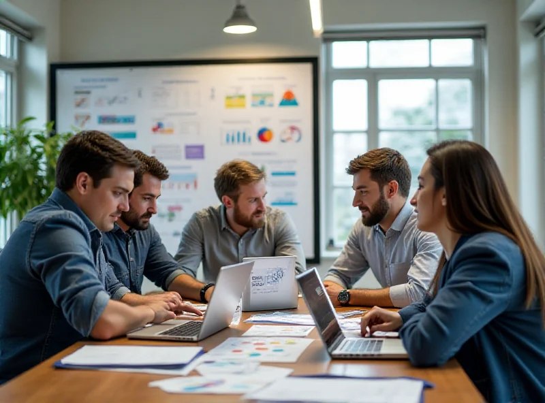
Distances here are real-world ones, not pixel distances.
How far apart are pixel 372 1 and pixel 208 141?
1.65 meters

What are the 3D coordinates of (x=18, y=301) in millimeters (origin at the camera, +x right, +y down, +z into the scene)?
(-746, 295, 1917)

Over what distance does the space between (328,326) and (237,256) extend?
169 cm

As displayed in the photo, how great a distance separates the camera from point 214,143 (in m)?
5.08

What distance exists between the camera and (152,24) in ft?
17.0

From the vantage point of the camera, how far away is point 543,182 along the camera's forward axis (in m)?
4.73

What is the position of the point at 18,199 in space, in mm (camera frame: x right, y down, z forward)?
(-1668, -16, 4285)

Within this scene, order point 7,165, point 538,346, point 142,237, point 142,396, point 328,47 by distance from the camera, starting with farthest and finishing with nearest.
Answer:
1. point 328,47
2. point 7,165
3. point 142,237
4. point 538,346
5. point 142,396

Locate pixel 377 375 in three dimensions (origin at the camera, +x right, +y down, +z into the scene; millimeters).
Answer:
(242, 402, 1506)

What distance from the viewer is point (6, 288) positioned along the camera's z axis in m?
1.94

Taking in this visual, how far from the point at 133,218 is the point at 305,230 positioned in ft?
7.26

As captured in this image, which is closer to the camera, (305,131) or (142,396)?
(142,396)

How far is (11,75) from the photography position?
5.08 meters

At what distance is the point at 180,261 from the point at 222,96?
201 cm

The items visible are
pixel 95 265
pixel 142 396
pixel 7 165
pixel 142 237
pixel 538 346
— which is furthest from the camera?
pixel 7 165

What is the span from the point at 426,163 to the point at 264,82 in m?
3.21

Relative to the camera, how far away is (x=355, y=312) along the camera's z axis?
8.17 feet

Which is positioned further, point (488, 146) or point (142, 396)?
point (488, 146)

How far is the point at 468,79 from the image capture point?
16.8 ft

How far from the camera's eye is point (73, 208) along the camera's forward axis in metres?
2.07

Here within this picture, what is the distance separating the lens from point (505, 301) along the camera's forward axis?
1633 millimetres

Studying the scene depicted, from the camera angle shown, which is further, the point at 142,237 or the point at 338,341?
the point at 142,237

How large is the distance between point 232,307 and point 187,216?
2.98m
